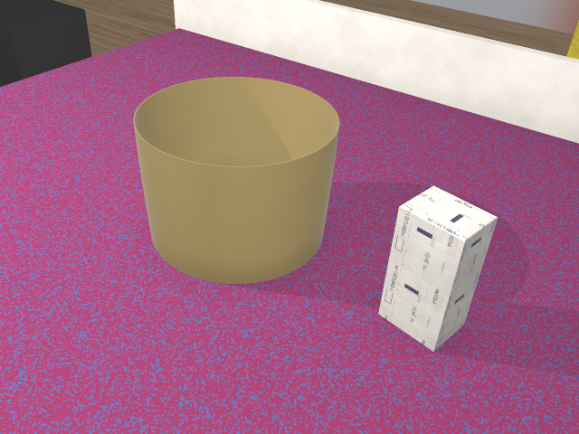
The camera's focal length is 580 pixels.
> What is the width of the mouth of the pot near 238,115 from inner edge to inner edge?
21 cm
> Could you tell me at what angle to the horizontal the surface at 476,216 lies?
0 degrees
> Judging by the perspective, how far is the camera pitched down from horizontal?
35 degrees
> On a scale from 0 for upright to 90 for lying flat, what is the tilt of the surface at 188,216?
2 degrees
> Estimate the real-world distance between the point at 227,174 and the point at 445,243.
20 cm
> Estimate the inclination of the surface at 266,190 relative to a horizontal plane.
89 degrees
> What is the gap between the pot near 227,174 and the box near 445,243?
10 cm
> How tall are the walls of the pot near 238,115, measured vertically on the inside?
14 cm
